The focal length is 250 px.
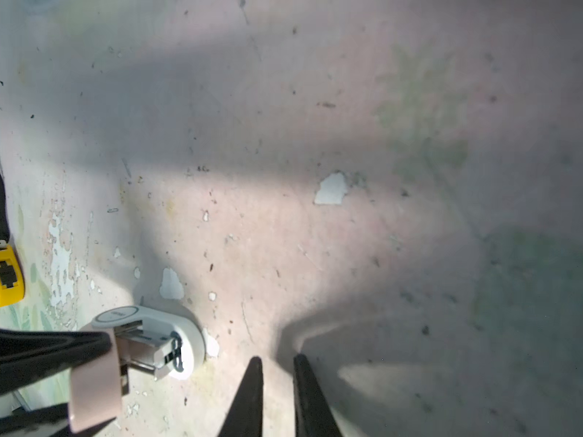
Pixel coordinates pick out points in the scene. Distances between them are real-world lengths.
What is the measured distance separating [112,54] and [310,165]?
13.6cm

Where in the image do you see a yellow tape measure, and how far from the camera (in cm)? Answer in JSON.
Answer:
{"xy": [2, 279], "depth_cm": 23.5}

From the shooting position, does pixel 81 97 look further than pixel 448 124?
Yes

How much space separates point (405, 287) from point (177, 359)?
0.11 m

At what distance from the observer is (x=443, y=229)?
71 millimetres

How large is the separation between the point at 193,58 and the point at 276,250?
0.09 m

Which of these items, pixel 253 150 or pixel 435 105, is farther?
pixel 253 150

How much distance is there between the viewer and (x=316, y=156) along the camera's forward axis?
8.5 centimetres

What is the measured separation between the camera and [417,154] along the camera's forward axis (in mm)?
72

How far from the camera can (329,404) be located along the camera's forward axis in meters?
0.09

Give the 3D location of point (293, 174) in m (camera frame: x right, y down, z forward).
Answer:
(0.000, -0.015, 0.090)

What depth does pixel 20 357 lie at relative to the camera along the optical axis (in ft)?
0.25

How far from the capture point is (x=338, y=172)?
8.2cm

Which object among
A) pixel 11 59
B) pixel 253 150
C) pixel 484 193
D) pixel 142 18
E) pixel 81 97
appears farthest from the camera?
pixel 11 59

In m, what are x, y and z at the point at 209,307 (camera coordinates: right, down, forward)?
(-0.040, 0.041, 0.116)

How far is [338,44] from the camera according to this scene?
0.260 ft

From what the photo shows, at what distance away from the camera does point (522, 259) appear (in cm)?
6.4
